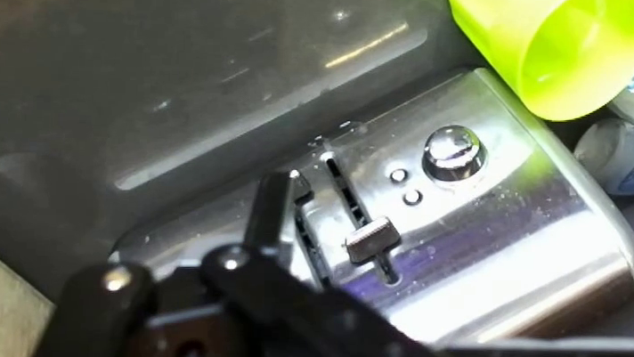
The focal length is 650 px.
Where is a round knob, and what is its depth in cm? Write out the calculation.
Location: (453, 153)
Edge pixels: (423, 153), (485, 153)
Apparent span = 485 − 423 = 62 px
Real span ≈ 3.6 cm
Depth = focal length × real span / apparent span = 650 × 3.6 / 62 = 37.7 cm
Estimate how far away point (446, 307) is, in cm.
34.1
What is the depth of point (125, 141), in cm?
43.3
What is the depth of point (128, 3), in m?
0.388
